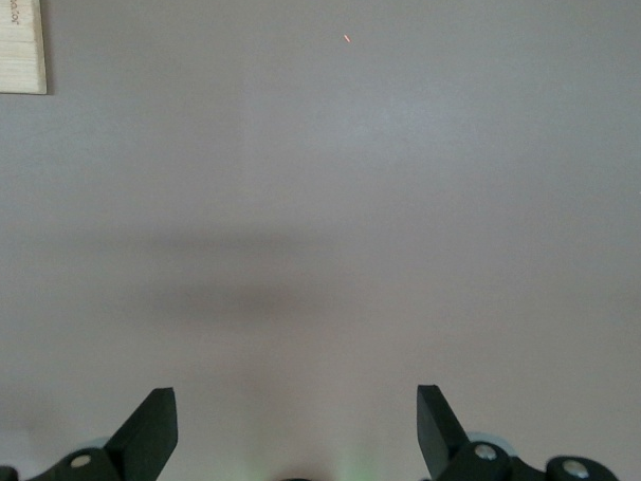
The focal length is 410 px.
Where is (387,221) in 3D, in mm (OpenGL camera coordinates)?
(98, 28, -598)

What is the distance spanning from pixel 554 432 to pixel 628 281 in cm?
27.0

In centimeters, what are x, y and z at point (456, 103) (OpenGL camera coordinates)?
(18.9, 19.1, -56.6)

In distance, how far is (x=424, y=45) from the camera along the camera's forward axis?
55.3 cm

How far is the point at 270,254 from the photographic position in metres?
0.61

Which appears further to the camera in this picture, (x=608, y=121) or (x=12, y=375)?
(x=12, y=375)

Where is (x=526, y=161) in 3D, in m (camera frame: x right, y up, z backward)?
(0.294, 0.114, -0.580)

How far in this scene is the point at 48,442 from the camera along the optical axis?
0.67 m

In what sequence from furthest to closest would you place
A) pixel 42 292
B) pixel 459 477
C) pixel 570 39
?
1. pixel 42 292
2. pixel 570 39
3. pixel 459 477

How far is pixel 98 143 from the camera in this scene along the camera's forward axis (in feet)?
1.91

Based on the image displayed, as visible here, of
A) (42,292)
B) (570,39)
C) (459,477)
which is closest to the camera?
(459,477)

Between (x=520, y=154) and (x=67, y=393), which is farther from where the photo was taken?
(x=67, y=393)

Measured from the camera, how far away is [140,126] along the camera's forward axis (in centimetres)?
57.7

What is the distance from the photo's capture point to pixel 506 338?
0.63 meters

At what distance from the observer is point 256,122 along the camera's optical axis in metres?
0.57

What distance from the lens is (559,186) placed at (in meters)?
0.59

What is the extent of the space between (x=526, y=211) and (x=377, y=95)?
275 mm

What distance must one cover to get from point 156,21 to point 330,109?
26.2 cm

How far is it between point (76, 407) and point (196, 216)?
1.238ft

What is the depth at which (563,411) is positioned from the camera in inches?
25.61

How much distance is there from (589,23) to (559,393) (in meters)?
0.55

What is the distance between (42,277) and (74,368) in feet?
0.50

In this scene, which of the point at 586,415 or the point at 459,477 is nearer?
the point at 459,477
